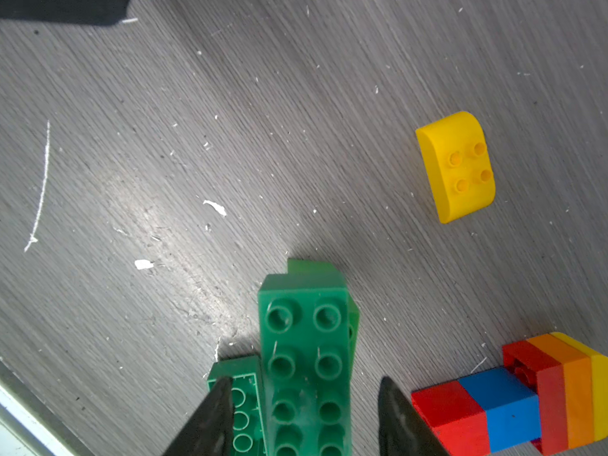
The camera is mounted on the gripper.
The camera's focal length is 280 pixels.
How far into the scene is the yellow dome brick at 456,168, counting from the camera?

Roughly 0.170 metres

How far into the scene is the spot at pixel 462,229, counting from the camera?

Roughly 0.196 metres

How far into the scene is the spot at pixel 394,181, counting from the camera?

Roughly 0.189 metres

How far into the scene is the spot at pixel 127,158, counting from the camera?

Roughly 0.180 metres

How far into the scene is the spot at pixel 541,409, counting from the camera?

Roughly 0.177 metres

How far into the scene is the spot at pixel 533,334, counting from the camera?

Roughly 0.209 metres

